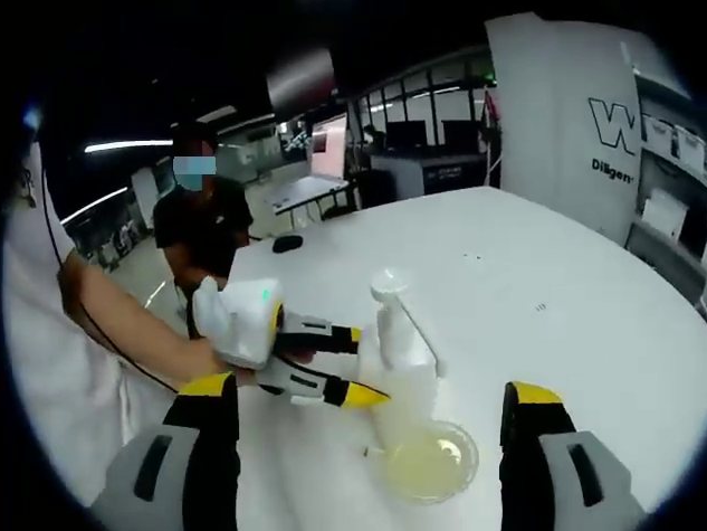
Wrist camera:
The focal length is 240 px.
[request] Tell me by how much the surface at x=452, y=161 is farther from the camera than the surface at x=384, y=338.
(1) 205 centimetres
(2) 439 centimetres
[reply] (1)
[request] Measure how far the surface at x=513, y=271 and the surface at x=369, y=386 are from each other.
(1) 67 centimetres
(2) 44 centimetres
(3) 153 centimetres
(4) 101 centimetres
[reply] (2)
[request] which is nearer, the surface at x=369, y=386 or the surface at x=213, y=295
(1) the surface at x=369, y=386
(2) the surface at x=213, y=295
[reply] (2)
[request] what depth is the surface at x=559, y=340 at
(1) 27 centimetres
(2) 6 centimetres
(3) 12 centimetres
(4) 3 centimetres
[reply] (1)
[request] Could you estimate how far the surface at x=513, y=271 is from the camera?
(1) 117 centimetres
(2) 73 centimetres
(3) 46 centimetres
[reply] (3)
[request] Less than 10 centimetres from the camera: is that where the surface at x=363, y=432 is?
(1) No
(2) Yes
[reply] (1)
